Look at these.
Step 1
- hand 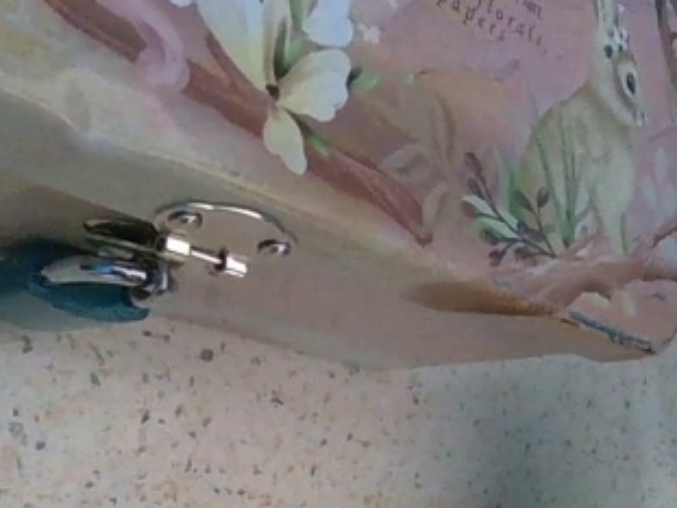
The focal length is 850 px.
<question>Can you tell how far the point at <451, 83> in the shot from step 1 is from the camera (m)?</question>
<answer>0.149 meters</answer>
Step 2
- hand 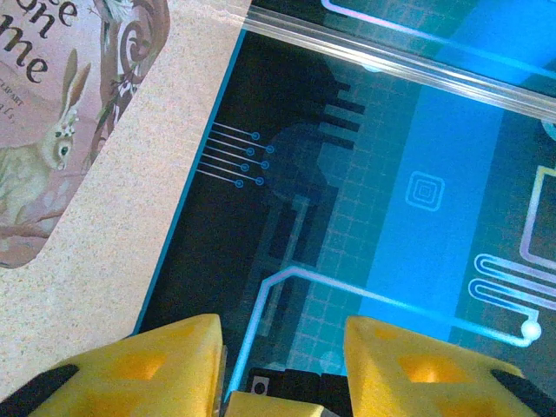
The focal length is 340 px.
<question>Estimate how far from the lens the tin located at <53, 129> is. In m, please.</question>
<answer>0.151 meters</answer>
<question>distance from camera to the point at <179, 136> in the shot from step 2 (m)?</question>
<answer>0.541 meters</answer>
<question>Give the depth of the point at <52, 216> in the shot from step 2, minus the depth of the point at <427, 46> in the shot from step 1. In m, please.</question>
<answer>0.024 meters</answer>
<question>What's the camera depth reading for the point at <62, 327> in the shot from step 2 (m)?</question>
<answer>0.372 meters</answer>
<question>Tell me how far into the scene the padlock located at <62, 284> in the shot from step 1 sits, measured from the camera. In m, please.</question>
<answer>0.139 meters</answer>
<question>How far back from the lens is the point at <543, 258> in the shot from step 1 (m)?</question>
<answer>0.159 meters</answer>
